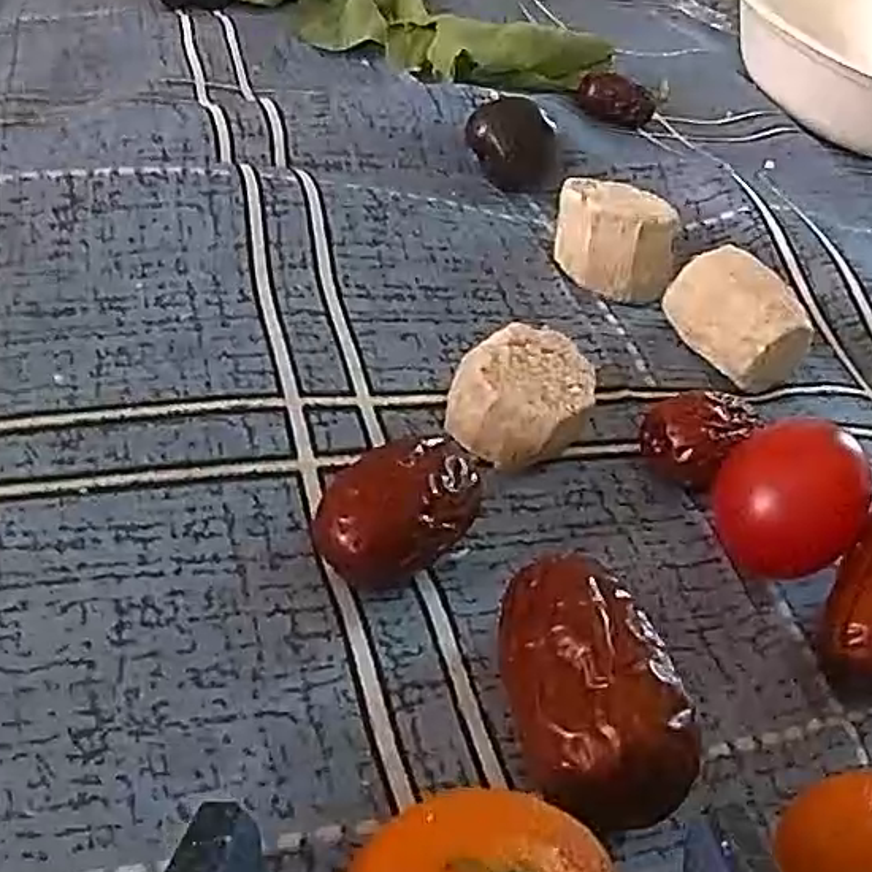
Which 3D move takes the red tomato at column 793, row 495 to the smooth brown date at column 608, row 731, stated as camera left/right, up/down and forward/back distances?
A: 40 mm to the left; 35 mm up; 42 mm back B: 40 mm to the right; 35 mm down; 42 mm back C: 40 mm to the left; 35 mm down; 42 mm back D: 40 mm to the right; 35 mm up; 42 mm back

C

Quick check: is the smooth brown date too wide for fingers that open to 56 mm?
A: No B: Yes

A

